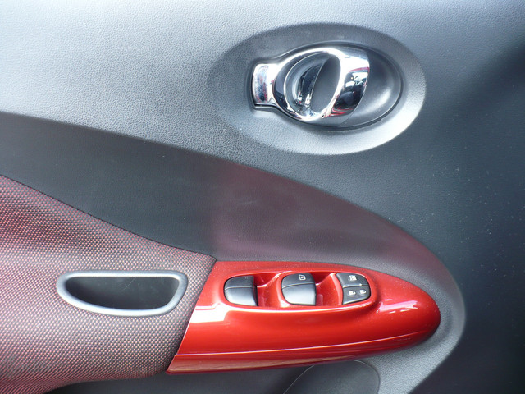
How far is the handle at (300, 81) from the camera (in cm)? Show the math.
Endpoints: (251, 84), (367, 84)
Actual span: about 11.9 cm
Span in the image = 367 - 251 = 116 px
Focal length: about 560 px
Distance = focal length * actual span / span in the image = 560 * 11.9 / 116 = 57.4 cm
